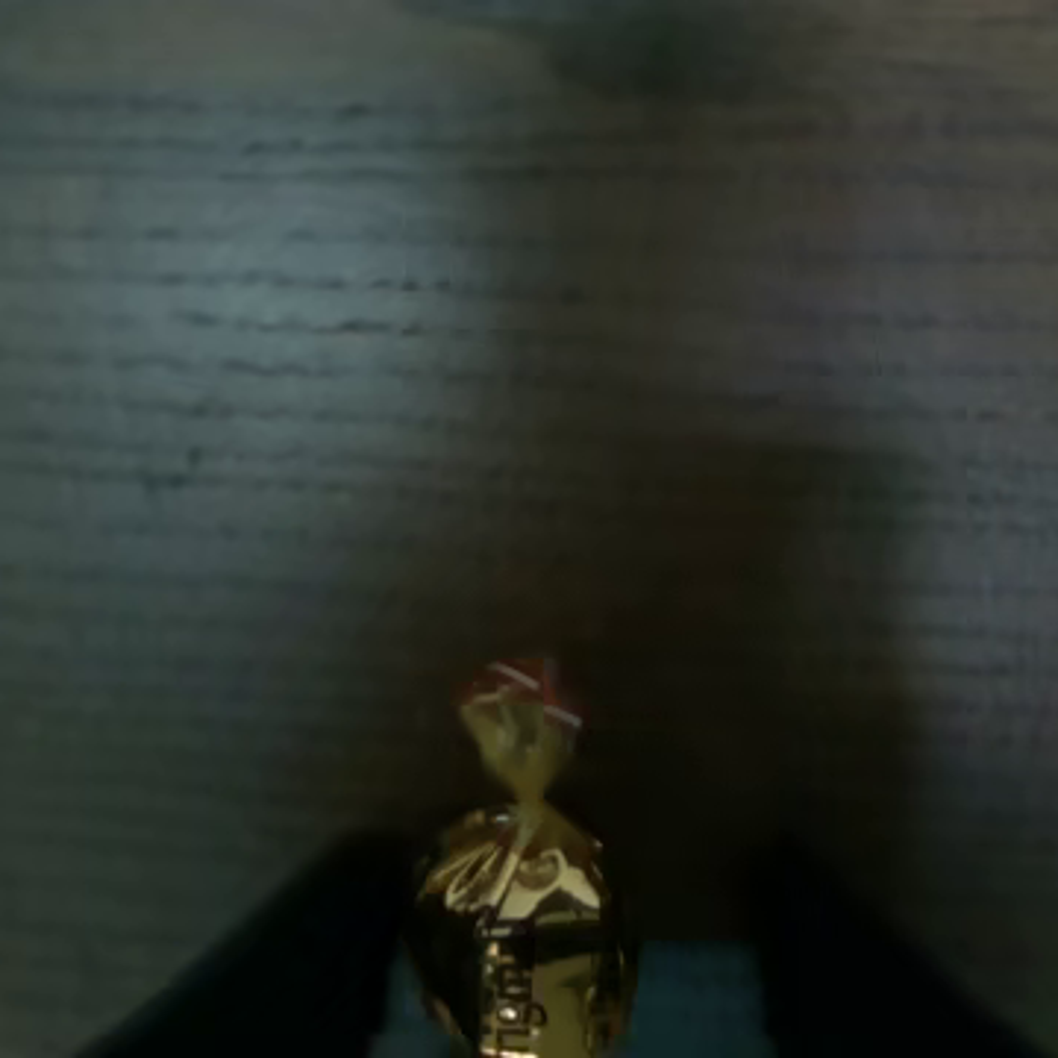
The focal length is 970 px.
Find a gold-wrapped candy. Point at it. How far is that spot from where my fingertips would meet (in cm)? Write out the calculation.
Where the fingertips would meet: pixel (588, 834), depth ~ 9.9 cm
Gold-wrapped candy: pixel (521, 953), depth ~ 7.5 cm
Ahead = object depth - fingertip depth = 7.5 - 9.9 = -2.4 cm
Right of the fingertips ~ -0.5 cm
Down from the fingertips ~ 0.2 cm
Straight-line distance = sqrt(ahead**2 + right**2 + down**2) = sqrt((-2.4)**2 + (-0.5)**2 + 0.2**2) = 2.5 cm
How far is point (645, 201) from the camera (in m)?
0.08
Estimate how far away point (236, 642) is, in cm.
9.1
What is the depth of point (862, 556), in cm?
8.8
